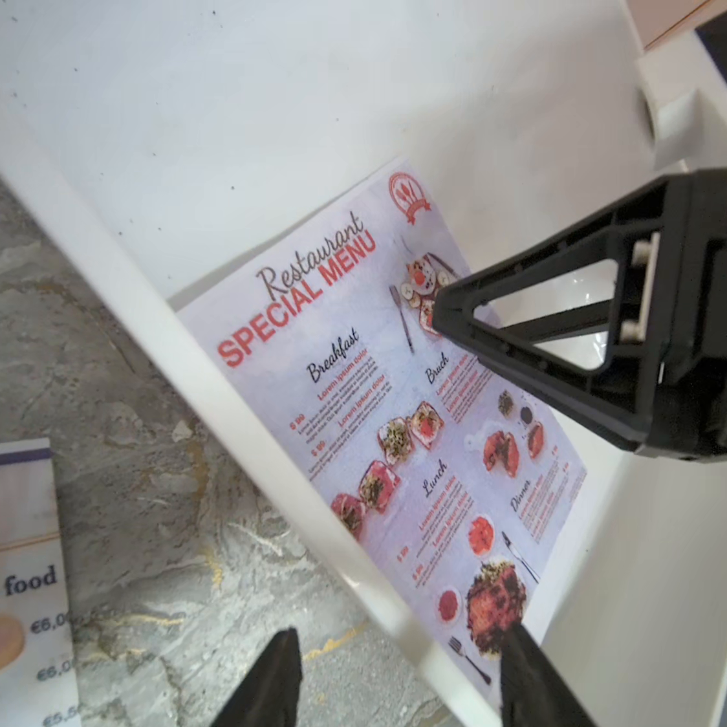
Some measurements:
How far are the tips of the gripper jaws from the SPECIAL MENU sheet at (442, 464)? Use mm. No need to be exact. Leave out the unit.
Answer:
109
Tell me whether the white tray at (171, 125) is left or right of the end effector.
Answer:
left
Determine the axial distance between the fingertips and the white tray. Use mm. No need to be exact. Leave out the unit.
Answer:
103
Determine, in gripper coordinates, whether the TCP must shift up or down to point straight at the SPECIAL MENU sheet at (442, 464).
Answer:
down
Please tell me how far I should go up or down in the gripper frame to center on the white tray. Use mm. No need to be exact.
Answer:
up: 98
